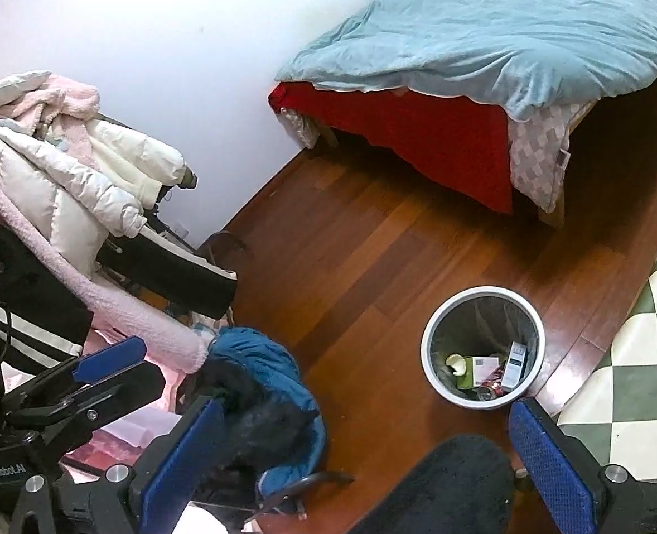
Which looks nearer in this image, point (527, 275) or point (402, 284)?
point (527, 275)

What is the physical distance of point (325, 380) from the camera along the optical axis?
1079 mm

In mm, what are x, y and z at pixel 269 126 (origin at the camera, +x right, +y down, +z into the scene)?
(-353, -814, 1871)

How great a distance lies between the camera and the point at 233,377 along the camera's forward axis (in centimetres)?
86.4

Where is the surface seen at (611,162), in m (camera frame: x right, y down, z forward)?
(1.045, -0.437, 0.932)

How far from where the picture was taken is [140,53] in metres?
1.319

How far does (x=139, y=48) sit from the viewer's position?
130.1cm

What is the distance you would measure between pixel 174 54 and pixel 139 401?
187.7 cm

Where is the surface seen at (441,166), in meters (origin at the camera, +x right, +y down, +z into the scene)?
(0.377, -0.351, 1.094)

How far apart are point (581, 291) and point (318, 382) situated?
87.0 cm

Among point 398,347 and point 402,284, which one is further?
point 402,284

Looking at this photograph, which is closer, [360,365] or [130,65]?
[360,365]

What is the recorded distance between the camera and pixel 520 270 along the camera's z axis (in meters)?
0.931

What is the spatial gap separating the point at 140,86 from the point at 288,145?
96.0 centimetres

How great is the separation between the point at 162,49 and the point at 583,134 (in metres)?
2.008

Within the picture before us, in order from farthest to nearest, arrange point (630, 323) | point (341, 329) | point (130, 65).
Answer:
point (130, 65), point (341, 329), point (630, 323)

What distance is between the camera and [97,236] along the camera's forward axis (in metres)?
0.653

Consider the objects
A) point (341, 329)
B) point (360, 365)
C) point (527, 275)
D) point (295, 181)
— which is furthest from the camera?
point (295, 181)

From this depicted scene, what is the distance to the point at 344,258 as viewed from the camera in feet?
4.491

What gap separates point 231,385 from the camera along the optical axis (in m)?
0.847

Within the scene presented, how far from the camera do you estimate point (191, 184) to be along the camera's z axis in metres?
1.381

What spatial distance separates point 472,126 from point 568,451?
37.30 inches

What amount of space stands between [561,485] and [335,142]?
6.769 ft
